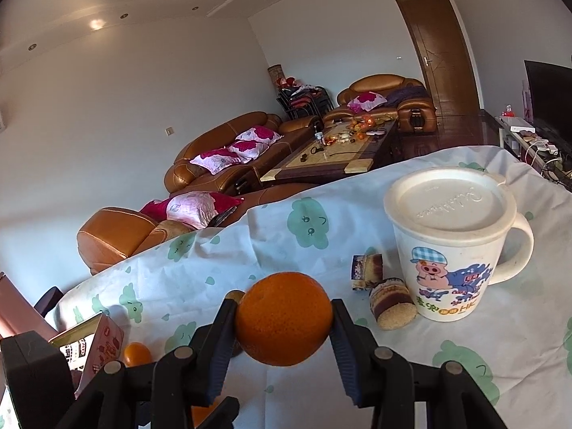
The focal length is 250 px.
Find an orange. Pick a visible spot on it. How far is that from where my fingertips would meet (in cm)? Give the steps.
Where the fingertips would meet: pixel (282, 309), depth: about 12.9 cm
Orange: pixel (283, 316), depth: about 9.6 cm
Ahead = object depth - fingertip depth = 9.6 - 12.9 = -3.3 cm
Right of the fingertips: about 0.0 cm
Down from the fingertips: about -0.7 cm
Distance = sqrt(ahead^2 + right^2 + down^2) = sqrt((-3.3)^2 + 0.0^2 + (-0.7)^2) = 3.4 cm
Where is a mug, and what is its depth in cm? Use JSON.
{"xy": [453, 218], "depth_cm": 13.0}
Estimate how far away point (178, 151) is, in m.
2.658
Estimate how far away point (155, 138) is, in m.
2.404
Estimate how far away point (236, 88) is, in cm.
325.5
